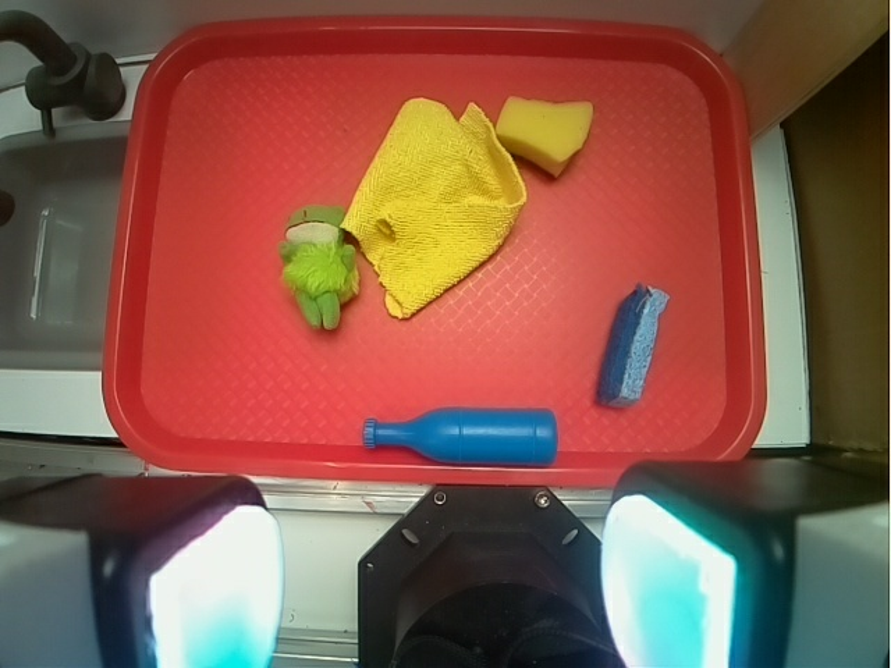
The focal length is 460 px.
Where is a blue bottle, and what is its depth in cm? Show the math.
Position in the image: (468, 437)
Endpoints: (362, 438), (557, 438)
Apparent size = 557 - 362 = 195 px
Physical size: about 11.3 cm
Depth = focal length * physical size / apparent size = 460 * 11.3 / 195 = 26.7 cm
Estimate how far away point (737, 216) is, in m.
0.287
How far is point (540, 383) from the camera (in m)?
0.290
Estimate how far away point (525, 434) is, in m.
0.259
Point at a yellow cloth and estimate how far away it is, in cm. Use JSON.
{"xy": [439, 209], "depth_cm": 29.4}
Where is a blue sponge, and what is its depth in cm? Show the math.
Position in the image: (634, 344)
Endpoints: (614, 406), (647, 287)
Apparent size = sqrt((647 - 614)^2 + (406 - 287)^2) = 123 px
Physical size: about 7.3 cm
Depth = focal length * physical size / apparent size = 460 * 7.3 / 123 = 27.3 cm
